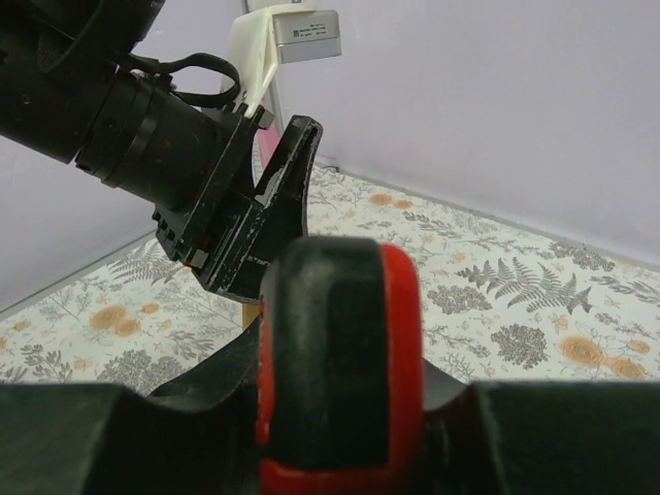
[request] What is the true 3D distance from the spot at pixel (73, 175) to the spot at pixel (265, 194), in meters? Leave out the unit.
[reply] 0.607
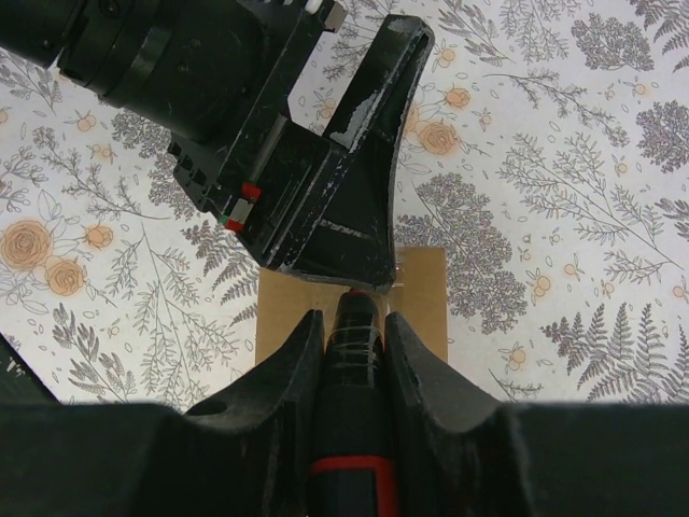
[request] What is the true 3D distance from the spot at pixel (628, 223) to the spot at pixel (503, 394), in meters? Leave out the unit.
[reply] 0.170
